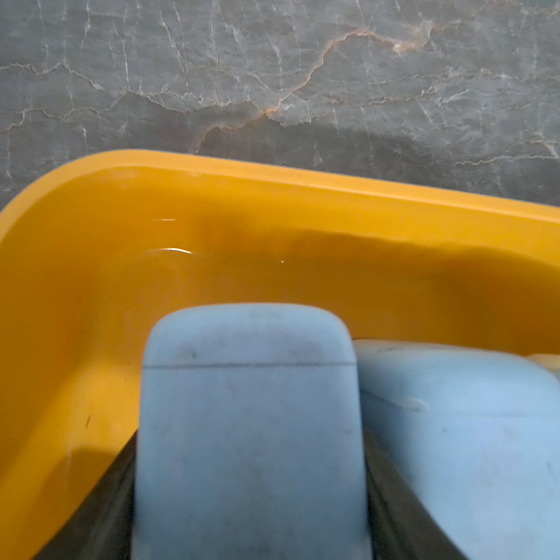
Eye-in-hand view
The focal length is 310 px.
(1) how far is the yellow storage box at (135, 162) away from the gripper tips
1) 0.093 metres
2) 0.043 metres
3) 0.444 metres
4) 0.204 metres
Solution: 1
(2) The distance from the gripper fingertips to the blue pencil sharpener at (248, 349) is what?
1) 0.043 metres
2) 0.183 metres
3) 0.088 metres
4) 0.021 metres
Solution: 1
